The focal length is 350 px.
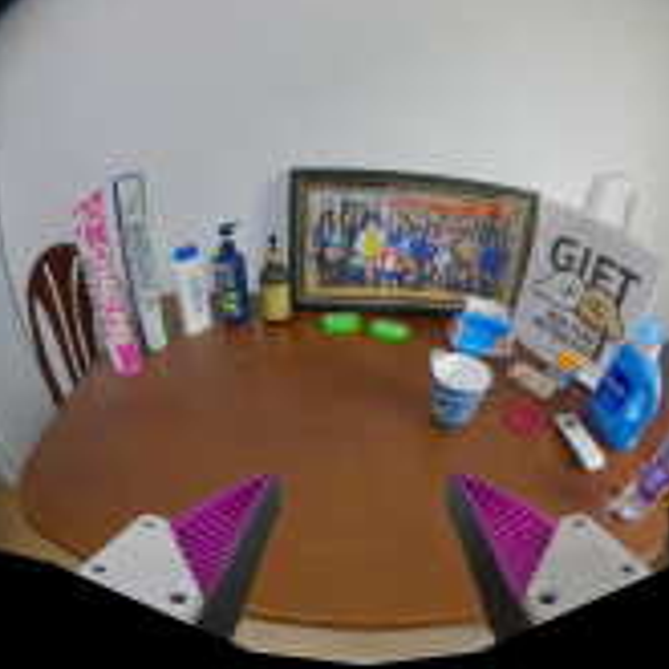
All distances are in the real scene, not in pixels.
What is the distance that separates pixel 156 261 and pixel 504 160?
97.8 centimetres

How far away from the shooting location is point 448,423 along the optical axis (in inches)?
21.28

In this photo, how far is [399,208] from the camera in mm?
781

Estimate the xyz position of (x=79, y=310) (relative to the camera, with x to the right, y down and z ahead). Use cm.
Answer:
(-79.3, -7.9, 87.3)

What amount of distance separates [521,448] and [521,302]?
37.7 cm

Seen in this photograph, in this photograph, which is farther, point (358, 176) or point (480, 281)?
point (480, 281)

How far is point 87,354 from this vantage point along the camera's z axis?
928 mm

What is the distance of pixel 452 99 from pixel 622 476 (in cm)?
87.4

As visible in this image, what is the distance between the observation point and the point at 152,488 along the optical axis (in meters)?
0.44

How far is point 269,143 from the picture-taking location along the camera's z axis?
75.3 centimetres

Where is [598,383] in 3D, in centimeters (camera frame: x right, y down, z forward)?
(51.2, 9.4, 54.7)

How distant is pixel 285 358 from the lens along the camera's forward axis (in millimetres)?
721

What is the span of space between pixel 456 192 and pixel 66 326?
3.776 feet

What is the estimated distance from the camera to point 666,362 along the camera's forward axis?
0.78m

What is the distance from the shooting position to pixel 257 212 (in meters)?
0.85

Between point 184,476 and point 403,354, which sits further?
point 403,354

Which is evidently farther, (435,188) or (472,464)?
(435,188)
